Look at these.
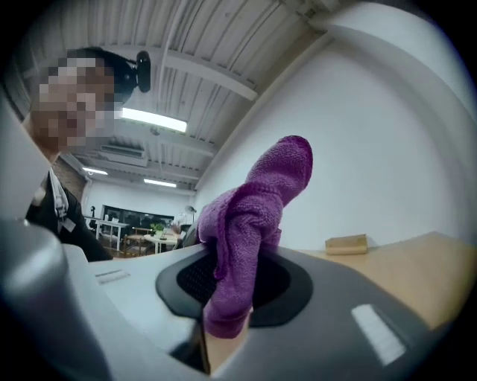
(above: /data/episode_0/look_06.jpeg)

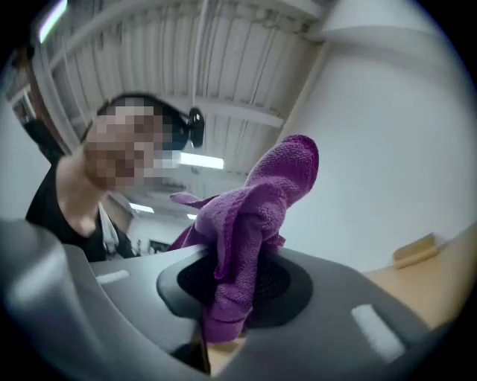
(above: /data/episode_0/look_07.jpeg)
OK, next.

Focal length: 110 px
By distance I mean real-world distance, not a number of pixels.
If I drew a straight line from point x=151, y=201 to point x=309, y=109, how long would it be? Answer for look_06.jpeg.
4.81 metres

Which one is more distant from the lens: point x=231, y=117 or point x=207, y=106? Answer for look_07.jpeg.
Point x=231, y=117

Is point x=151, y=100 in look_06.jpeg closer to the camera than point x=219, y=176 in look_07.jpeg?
Yes

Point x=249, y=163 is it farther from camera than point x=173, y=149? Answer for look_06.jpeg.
No

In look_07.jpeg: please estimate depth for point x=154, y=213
4.20 metres

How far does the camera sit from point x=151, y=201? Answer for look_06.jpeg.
3.53 metres

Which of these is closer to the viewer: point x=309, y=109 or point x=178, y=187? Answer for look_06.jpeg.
Point x=309, y=109

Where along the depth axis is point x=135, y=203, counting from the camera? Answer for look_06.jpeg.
3.24 metres

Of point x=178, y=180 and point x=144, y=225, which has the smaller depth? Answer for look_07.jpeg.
Point x=178, y=180

